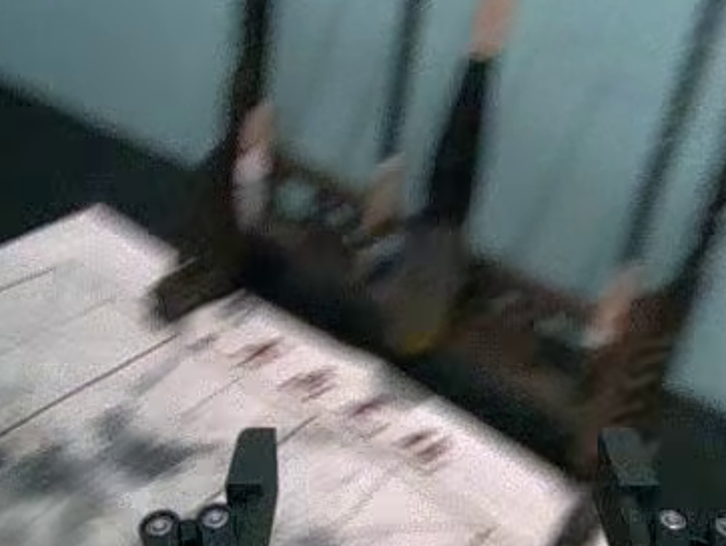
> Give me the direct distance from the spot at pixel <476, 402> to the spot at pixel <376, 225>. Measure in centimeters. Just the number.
12
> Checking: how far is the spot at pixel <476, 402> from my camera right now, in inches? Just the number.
17
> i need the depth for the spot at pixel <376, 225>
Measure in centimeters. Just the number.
37
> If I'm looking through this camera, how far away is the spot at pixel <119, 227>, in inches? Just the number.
21
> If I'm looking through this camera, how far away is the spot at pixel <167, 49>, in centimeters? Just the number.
61
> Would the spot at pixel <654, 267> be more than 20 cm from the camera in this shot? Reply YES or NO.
YES
